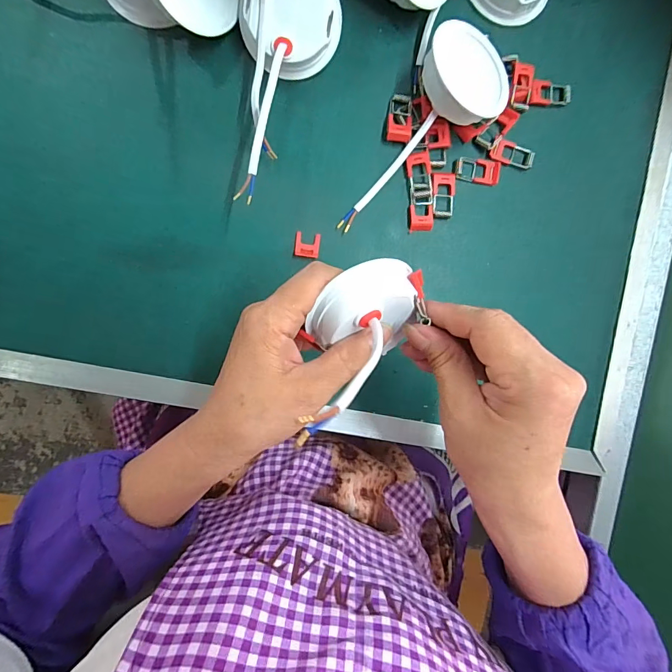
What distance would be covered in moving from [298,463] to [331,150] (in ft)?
0.844

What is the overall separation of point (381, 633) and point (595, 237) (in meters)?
0.336

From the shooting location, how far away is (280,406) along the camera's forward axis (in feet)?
0.683

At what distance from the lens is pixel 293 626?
19.7 centimetres

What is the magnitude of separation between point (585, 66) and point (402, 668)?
0.446 m

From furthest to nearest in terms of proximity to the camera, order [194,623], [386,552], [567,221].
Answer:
1. [567,221]
2. [386,552]
3. [194,623]

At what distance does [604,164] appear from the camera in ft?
1.109

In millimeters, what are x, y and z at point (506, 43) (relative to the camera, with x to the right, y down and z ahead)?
(139, -238, 324)

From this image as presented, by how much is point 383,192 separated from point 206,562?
0.921ft

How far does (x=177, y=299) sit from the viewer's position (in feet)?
1.002

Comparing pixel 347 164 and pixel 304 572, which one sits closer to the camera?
pixel 304 572

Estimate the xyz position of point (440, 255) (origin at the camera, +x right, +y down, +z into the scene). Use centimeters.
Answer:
(8.6, -6.7, 33.0)

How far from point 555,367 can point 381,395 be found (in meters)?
0.157

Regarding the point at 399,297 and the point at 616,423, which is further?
the point at 616,423

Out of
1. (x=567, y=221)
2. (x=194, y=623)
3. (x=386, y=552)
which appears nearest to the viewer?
(x=194, y=623)

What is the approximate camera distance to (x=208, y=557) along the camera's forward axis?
22.7 centimetres

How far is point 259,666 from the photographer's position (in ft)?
0.584

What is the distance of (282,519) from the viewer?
250 millimetres

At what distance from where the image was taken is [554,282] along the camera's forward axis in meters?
0.340

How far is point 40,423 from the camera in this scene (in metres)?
1.027

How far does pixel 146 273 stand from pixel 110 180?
0.074m

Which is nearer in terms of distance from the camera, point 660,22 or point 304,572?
point 304,572

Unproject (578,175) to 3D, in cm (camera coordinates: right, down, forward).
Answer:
(20.5, -13.6, 33.6)
